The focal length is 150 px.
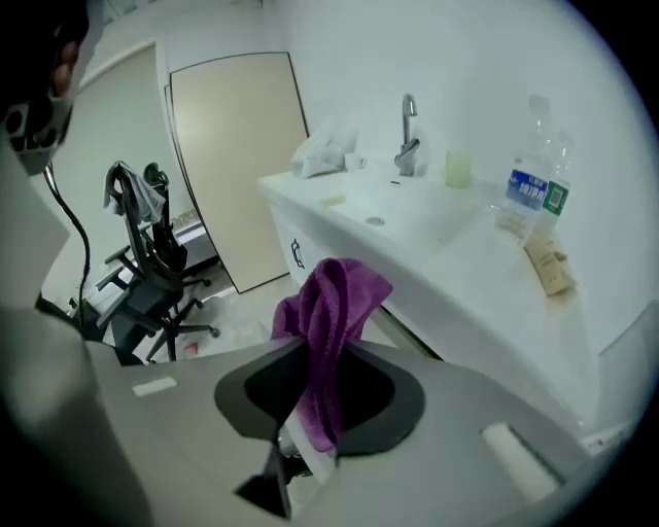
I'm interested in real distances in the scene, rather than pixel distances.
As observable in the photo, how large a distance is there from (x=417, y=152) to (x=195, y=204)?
1332 mm

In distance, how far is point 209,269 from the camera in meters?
1.598

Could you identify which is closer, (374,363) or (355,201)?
(374,363)

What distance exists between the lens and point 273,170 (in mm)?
1009

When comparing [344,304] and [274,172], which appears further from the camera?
[274,172]

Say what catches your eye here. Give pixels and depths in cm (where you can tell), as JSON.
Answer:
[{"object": "office chair", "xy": [145, 258]}, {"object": "cloth", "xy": [332, 310], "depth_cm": 9.0}]

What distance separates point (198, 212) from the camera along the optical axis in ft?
2.960

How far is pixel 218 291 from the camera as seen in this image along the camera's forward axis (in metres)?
1.318

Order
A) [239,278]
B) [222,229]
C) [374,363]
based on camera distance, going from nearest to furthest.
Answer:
1. [374,363]
2. [222,229]
3. [239,278]

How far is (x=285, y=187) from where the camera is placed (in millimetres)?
603

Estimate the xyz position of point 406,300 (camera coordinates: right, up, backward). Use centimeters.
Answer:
(10.8, -5.3, -20.0)

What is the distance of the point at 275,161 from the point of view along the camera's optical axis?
3.236 feet

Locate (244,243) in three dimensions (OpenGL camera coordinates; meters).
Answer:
(-0.647, 0.142, -1.120)

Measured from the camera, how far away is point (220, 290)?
4.347 ft

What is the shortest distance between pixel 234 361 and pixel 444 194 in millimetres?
537

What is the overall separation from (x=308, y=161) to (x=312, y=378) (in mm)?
716

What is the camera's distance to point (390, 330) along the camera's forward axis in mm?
305

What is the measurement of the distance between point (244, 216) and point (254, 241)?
20.5 centimetres
